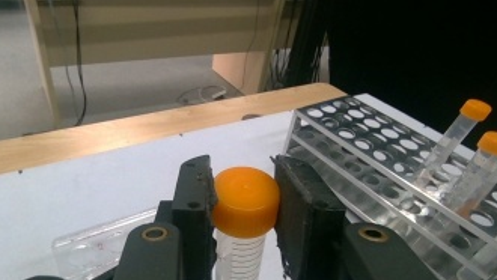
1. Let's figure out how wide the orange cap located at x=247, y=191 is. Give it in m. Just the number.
0.016
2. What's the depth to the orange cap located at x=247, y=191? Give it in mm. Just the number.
87
